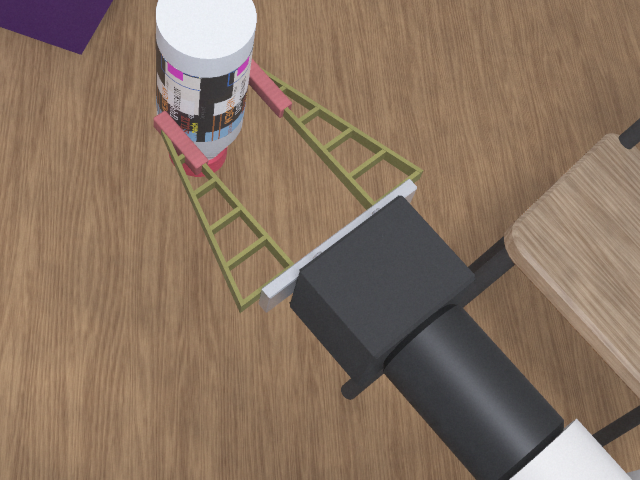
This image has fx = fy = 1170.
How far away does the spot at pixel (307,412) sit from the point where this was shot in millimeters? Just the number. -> 1833
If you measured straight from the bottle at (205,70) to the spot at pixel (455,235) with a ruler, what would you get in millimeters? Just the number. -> 1796
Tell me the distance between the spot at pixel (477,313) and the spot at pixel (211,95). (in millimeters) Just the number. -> 1704
